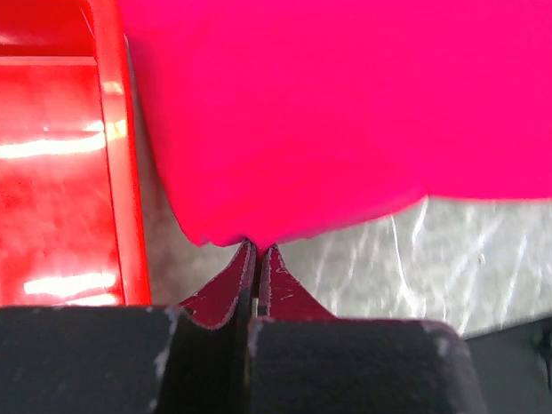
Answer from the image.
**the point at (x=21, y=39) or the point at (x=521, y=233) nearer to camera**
point at (x=21, y=39)

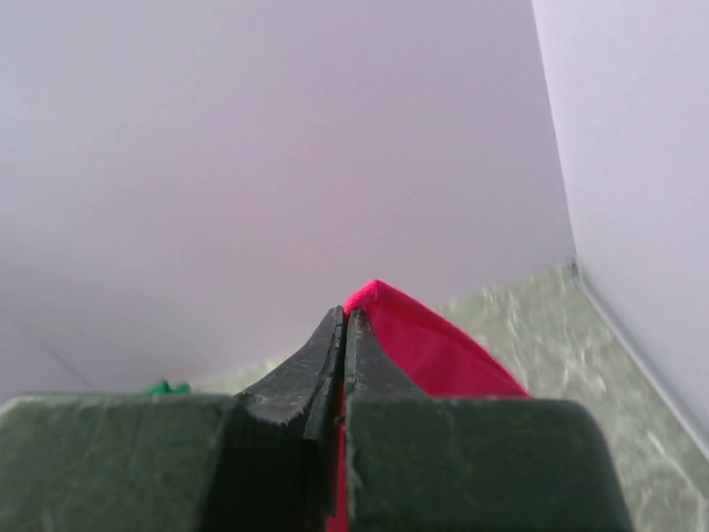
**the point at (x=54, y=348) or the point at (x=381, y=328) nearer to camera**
point at (x=381, y=328)

